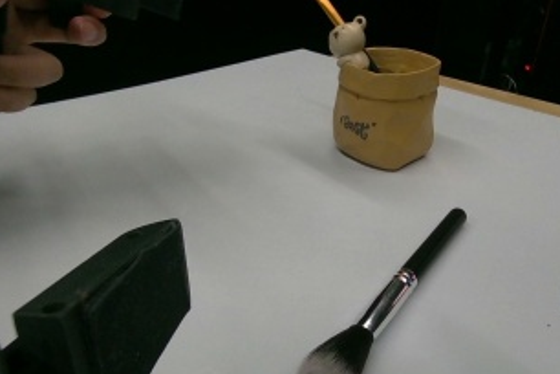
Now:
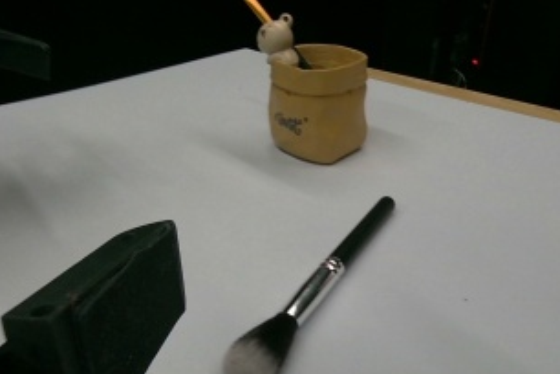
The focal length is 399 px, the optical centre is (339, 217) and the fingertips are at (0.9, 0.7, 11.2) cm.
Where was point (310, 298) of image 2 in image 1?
[385, 311]
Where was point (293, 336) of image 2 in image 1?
[369, 350]
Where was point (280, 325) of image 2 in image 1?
[356, 339]
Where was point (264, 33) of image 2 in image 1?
[337, 35]
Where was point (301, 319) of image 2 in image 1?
[376, 333]
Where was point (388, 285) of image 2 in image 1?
[464, 302]
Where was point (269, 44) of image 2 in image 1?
[342, 47]
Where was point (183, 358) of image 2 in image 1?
[256, 365]
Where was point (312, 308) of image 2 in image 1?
[387, 322]
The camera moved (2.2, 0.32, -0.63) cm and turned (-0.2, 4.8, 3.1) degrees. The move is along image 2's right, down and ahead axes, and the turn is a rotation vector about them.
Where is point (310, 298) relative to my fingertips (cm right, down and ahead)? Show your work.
Match in image 1: (385, 311)
Lens distortion: small
Without the rotation = (385, 311) rotated by (0.2, -4.8, -3.1) degrees = (356, 307)
Disparity in x = 356 - 310 = 46 px
Pixels from centre = 356 - 339 = 17 px
Depth = (focal length × move right - pixels from centre × move ahead) / disparity = (399 × 2.2 - 17 × (-0.63)) / 46 = (877.8 - (-10.71)) / 46 = 888.51 / 46 = 19.3 cm
Right of the camera = (x - centre x) × depth / focal length = (310 - 339) × 19.3 / 399 = -1.4 cm
Down from the camera = (y - centre y) × depth / focal length = (298 - 217) × 19.3 / 399 = 3.9 cm
From the fingertips = (right, down, depth) - fingertips = (-1.4, 3.9, 19.3) - (0.9, 0.7, 11.2) = (-2.3, 3.2, 8.1) cm
Is that point where the fingertips would close? no
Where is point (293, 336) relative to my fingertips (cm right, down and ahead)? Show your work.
Match in image 1: (369, 350)
Lens distortion: small
Without the rotation = (369, 350) rotated by (0.2, -4.8, -3.1) degrees = (343, 347)
Disparity in x = 343 - 293 = 50 px
Pixels from centre = 343 - 339 = 4 px
Depth = (focal length × move right - pixels from centre × move ahead) / disparity = (399 × 2.2 - 4 × (-0.63)) / 50 = (877.8 - (-2.52)) / 50 = 880.32 / 50 = 17.6 cm
Right of the camera = (x - centre x) × depth / focal length = (293 - 339) × 17.6 / 399 = -2.0 cm
Down from the camera = (y - centre y) × depth / focal length = (336 - 217) × 17.6 / 399 = 5.2 cm
From the fingertips = (right, down, depth) - fingertips = (-2.0, 5.2, 17.6) - (0.9, 0.7, 11.2) = (-2.9, 4.5, 6.4) cm
Is that point where the fingertips would close? no
